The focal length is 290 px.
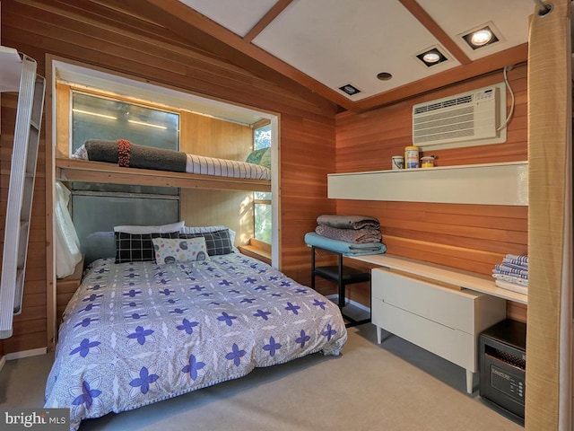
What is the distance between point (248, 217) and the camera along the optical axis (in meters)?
4.39

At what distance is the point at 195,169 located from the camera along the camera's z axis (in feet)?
8.86

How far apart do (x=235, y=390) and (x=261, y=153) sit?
263cm

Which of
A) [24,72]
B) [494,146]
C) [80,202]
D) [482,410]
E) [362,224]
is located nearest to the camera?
[24,72]

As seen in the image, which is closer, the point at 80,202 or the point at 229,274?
the point at 229,274

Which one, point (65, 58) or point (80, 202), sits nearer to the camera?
point (65, 58)

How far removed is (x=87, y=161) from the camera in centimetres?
226

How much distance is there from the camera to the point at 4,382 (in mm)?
1764

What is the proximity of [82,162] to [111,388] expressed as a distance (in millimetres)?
1674

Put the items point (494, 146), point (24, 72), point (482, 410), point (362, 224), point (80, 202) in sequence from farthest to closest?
point (80, 202), point (362, 224), point (494, 146), point (482, 410), point (24, 72)

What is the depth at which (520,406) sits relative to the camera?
150 cm

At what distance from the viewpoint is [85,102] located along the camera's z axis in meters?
3.17

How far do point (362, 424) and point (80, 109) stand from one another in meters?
3.82

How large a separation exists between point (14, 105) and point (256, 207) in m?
2.87

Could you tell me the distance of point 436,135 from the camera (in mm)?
2285

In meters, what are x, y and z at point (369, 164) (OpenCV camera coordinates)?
(0.85, -0.52, 2.97)

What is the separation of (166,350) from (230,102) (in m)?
2.16

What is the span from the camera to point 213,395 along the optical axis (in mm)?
1723

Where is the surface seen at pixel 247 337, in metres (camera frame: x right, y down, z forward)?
(-0.23, 0.71, 1.71)

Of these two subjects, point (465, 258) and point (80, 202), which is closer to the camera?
point (465, 258)

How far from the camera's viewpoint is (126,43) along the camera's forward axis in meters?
2.28

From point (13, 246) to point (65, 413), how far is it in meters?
0.79

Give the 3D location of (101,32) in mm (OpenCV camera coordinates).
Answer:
(-1391, -1370, 2186)
